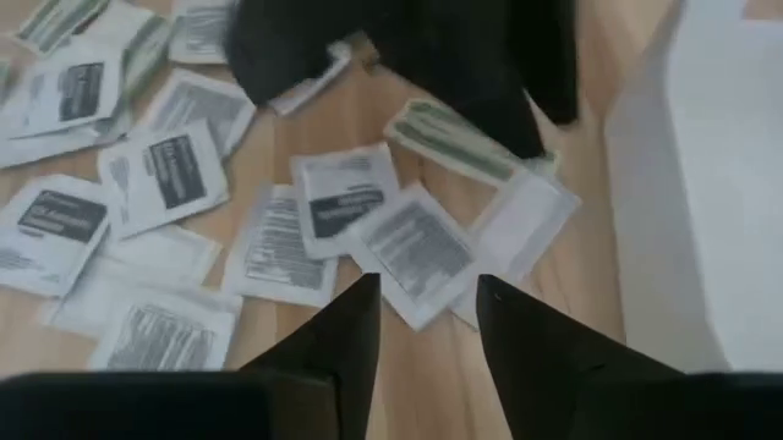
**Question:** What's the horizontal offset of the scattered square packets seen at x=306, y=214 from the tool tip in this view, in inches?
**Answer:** Left 2.2 inches.

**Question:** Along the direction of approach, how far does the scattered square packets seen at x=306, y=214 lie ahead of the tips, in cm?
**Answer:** 8.2 centimeters.

